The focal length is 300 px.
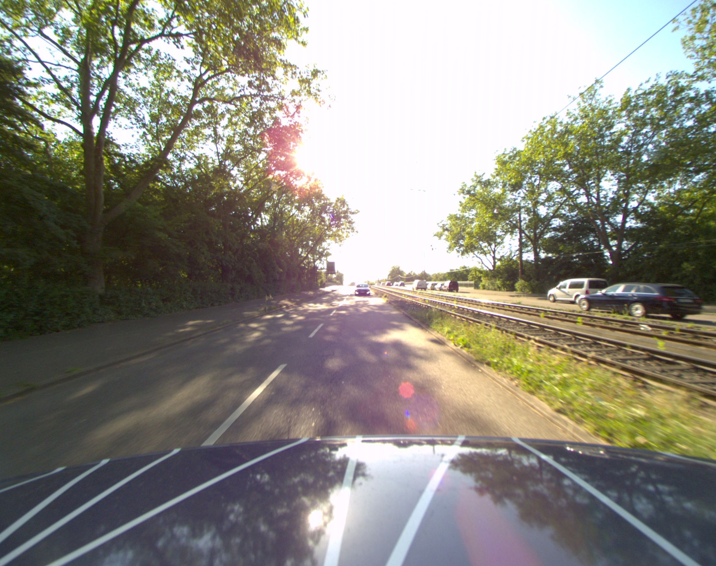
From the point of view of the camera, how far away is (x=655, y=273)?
2124cm

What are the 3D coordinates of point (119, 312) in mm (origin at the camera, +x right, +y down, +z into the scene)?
(-9418, 1171, 11960)

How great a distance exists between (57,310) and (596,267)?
33690mm

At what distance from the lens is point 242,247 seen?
75.0ft

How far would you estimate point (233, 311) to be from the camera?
17.4 metres

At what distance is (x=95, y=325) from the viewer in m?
10.8

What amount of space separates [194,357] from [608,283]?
1169 inches

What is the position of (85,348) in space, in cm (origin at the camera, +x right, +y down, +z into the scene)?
(-715, 171, 797)

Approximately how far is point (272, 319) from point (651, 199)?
34.9 metres

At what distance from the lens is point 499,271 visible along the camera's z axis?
46424 mm

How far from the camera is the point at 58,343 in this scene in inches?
336

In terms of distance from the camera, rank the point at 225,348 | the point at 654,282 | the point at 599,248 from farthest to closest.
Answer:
the point at 599,248, the point at 654,282, the point at 225,348

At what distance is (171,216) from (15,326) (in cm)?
731

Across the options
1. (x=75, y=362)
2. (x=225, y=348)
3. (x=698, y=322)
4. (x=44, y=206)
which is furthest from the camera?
(x=698, y=322)

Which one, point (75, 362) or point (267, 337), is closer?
point (75, 362)

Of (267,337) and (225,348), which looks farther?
(267,337)

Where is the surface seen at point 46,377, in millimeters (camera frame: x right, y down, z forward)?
(-5755, 1750, 5607)

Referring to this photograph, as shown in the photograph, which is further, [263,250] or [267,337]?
[263,250]

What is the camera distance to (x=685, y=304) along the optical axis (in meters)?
10.6

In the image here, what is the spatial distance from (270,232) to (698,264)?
32197 millimetres

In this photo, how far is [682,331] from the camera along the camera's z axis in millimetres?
9064

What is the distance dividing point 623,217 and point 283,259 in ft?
108

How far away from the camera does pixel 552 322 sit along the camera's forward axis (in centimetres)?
1096
